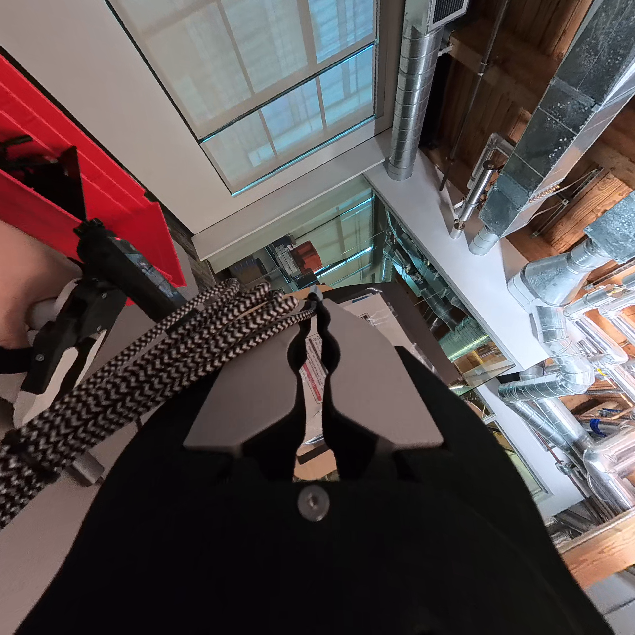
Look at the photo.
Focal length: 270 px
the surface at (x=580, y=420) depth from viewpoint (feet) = 9.7
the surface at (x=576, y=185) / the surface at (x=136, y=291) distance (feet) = 10.8
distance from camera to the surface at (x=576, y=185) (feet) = 7.4
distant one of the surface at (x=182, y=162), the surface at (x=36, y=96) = surface at (x=182, y=162)
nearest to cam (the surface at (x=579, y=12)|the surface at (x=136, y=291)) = surface at (x=136, y=291)
